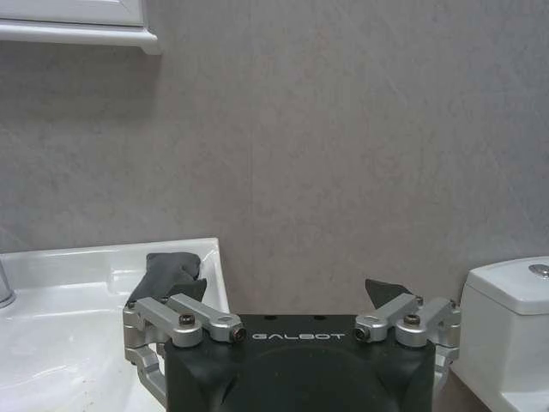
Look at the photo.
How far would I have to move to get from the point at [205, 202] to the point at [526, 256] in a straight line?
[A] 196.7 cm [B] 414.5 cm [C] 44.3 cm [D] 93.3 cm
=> D
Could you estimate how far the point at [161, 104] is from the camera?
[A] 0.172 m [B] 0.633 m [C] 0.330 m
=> B
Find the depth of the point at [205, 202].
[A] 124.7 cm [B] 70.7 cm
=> B
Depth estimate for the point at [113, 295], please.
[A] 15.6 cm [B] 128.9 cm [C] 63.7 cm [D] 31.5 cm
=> C
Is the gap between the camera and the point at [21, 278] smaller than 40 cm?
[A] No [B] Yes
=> A
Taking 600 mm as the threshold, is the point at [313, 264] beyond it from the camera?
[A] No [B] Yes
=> B
